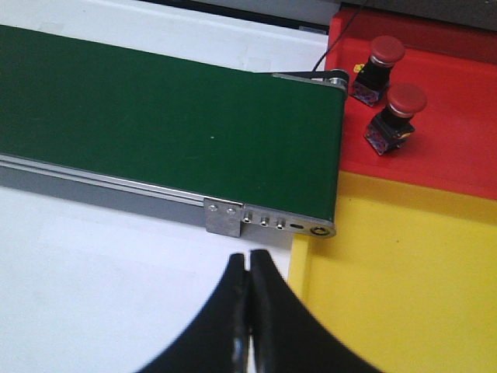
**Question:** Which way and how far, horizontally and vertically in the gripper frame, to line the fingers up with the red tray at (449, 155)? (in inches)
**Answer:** right: 8.9 inches / down: 2.3 inches

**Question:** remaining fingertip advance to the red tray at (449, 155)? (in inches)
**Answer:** around 12.7 inches

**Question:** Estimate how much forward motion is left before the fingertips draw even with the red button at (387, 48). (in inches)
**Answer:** around 13.3 inches

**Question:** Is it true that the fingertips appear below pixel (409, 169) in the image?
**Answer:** yes

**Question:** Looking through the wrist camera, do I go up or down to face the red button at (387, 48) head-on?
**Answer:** up

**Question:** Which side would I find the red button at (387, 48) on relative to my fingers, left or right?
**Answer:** right

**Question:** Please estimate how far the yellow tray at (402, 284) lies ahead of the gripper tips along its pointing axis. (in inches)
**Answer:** around 8.1 inches

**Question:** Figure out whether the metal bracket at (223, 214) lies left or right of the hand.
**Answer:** left

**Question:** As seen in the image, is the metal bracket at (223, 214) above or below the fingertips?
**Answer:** above

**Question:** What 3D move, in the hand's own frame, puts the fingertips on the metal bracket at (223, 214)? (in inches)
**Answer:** left: 1.0 inches / down: 3.0 inches / forward: 8.0 inches

